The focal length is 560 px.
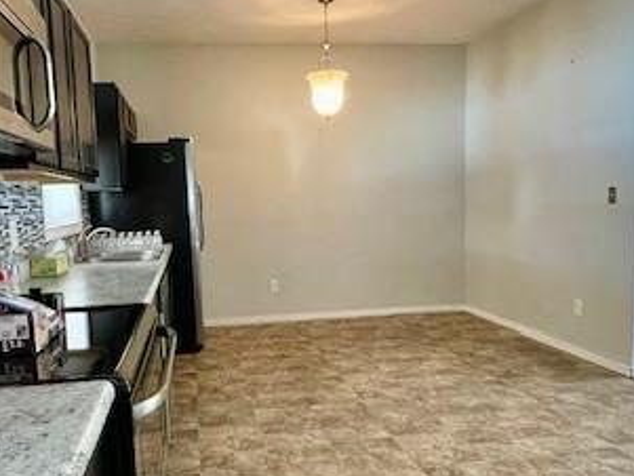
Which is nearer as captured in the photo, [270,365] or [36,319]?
[36,319]

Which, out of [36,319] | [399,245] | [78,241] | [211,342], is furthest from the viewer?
[399,245]

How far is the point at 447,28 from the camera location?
473cm

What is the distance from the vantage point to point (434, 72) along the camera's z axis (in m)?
5.30

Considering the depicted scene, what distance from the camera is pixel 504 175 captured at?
4787 millimetres

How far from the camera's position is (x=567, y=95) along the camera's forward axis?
13.1 ft

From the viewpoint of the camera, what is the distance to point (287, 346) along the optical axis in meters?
4.23

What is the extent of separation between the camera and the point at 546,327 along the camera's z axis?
14.1 feet

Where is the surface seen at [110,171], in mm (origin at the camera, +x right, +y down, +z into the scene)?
(-1352, -425, 3490)

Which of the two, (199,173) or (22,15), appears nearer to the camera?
(22,15)

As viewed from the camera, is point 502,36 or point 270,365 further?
point 502,36

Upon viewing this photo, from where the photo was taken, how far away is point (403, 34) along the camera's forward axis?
4.85m

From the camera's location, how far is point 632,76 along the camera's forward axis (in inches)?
135

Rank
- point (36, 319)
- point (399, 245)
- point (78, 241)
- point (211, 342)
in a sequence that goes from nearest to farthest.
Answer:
1. point (36, 319)
2. point (78, 241)
3. point (211, 342)
4. point (399, 245)

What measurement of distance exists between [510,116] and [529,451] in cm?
293

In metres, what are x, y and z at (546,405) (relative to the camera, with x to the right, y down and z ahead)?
(1.20, 0.90, 3.07)

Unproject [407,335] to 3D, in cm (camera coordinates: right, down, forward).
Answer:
(69, 79, 452)

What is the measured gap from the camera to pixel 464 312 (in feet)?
17.4

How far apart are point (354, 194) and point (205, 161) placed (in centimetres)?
140

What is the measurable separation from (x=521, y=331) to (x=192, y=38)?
358 cm

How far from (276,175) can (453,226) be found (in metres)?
1.77

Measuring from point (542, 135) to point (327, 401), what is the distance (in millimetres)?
2566

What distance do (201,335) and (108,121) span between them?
169cm
